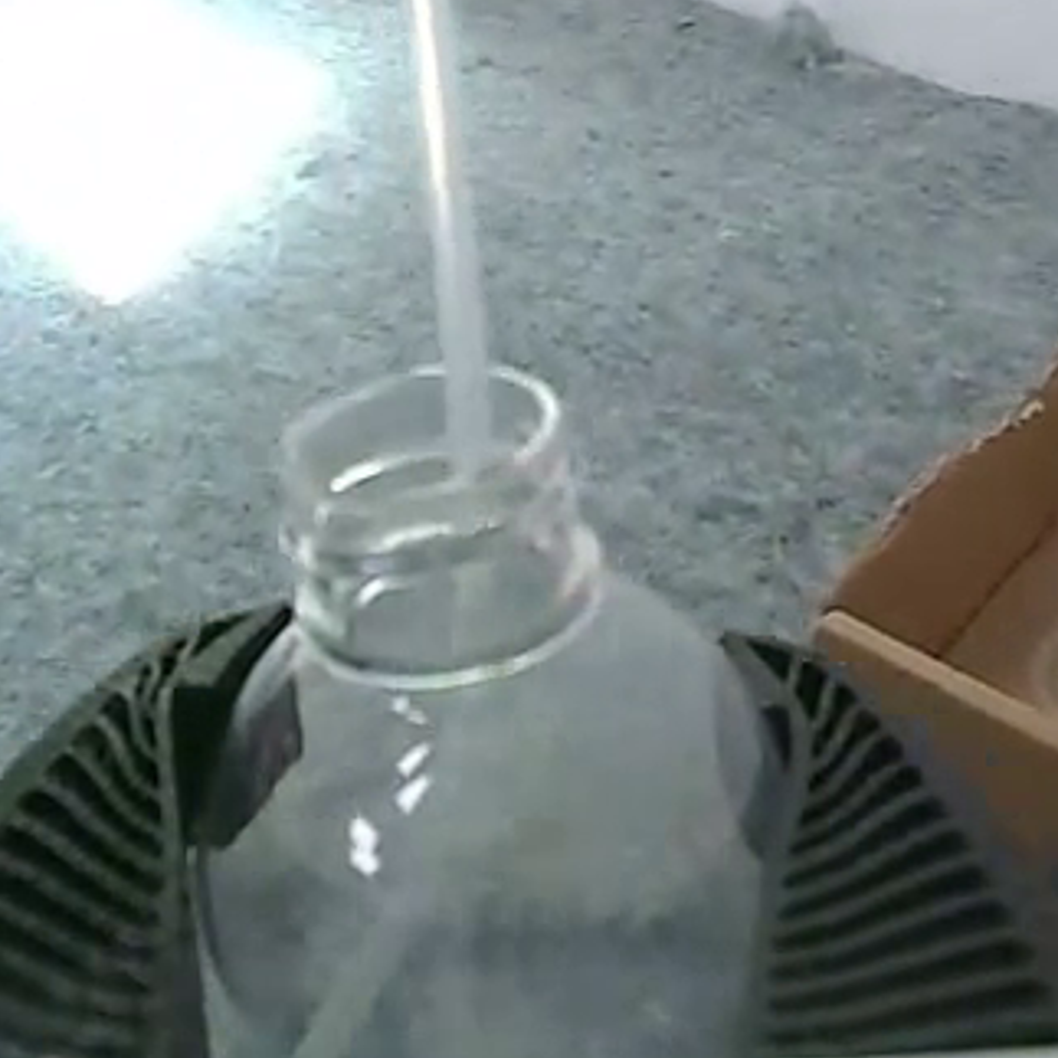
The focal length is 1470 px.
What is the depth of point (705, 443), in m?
0.390
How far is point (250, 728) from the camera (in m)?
0.108
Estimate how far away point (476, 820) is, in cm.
10.0
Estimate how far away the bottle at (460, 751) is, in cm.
10.7
